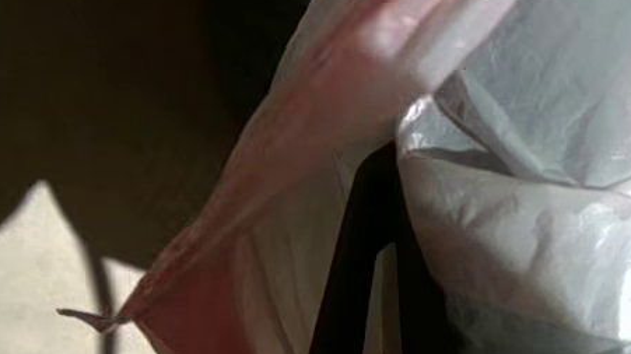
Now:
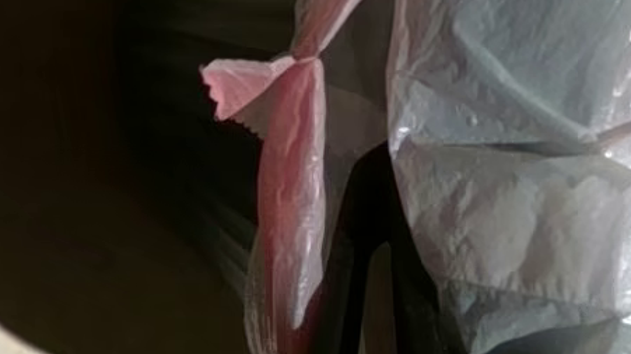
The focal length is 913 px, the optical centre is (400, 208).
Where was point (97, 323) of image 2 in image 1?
[172, 165]
